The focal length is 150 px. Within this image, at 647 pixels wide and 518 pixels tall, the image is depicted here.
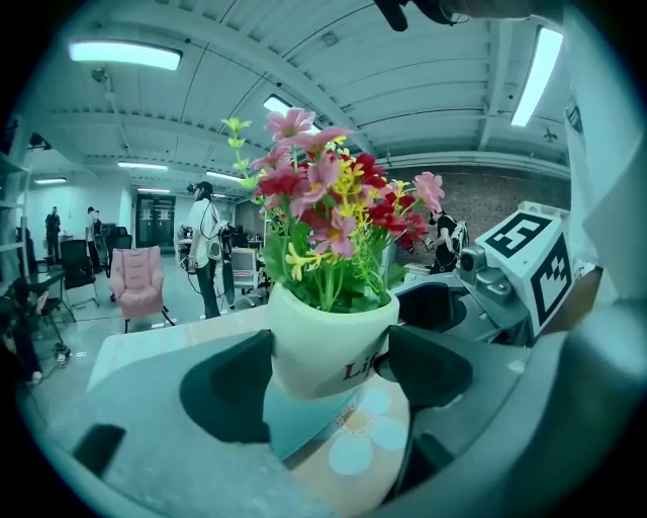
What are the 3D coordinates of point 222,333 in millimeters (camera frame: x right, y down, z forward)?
(-304, 224, 366)

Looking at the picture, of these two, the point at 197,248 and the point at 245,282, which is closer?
the point at 197,248

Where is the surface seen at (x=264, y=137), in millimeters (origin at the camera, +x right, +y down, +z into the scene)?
(-1194, -2257, 2342)

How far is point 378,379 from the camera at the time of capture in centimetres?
26.7

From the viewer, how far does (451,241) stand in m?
1.37

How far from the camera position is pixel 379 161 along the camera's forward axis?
2417 millimetres

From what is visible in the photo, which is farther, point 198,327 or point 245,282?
point 245,282

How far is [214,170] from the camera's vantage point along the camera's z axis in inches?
141.70

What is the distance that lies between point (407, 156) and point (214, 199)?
5660mm

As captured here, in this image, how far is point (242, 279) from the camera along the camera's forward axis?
74.02 inches

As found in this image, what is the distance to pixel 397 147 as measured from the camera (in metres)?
2.38

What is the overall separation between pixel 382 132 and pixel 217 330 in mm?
3084

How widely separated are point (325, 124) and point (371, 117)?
2.427ft

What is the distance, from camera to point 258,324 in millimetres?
448

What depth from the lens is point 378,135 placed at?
7.011ft

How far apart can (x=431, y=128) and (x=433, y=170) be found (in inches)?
28.81

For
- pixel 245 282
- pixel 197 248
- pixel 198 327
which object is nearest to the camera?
pixel 198 327

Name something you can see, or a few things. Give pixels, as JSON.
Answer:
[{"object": "white pot", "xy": [330, 343]}]
